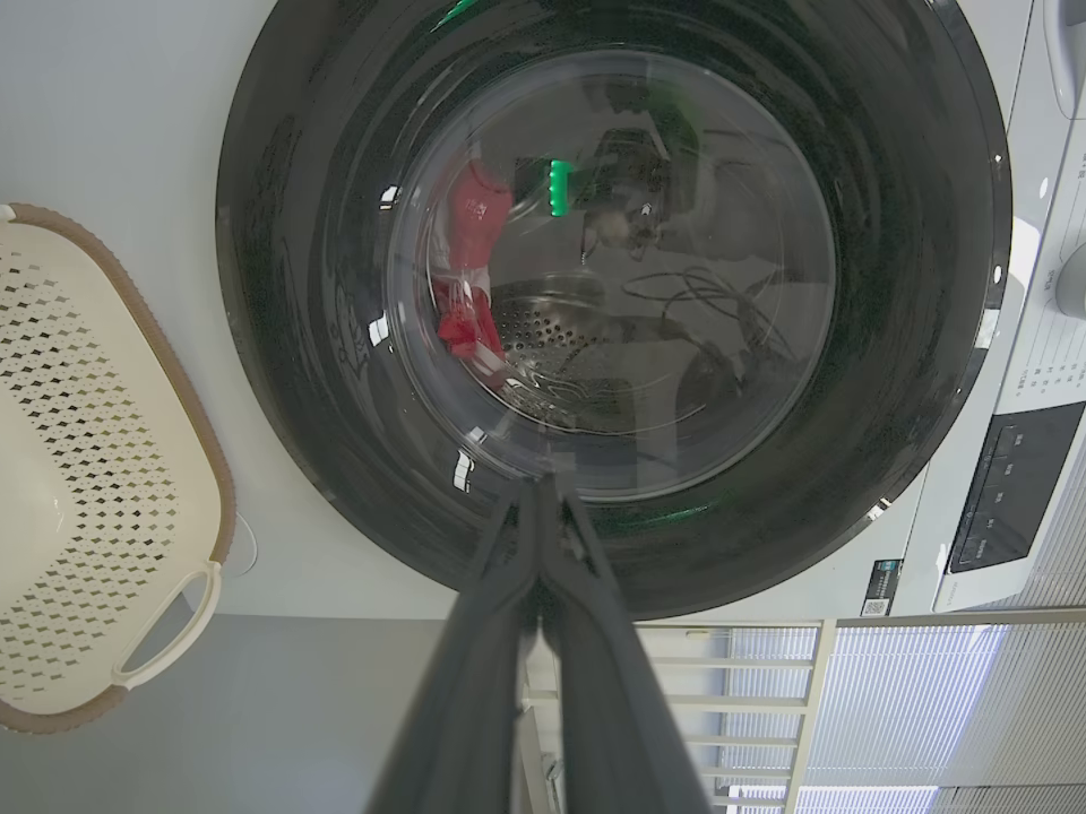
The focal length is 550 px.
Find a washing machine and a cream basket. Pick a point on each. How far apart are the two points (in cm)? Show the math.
Washing machine: pixel (698, 252), depth ~ 36.3 cm
Cream basket: pixel (35, 493), depth ~ 39.8 cm
Offset in the image plane ~ 51.1 cm
Depth offset = 39.8 - 36.3 = 3.5 cm
Distance = sqrt(offset in the image plane**2 + depth offset**2) = sqrt(51.1**2 + 3.5**2) = 51.2 cm
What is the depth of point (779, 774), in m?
1.569
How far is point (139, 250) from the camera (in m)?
0.356
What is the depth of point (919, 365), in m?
0.310
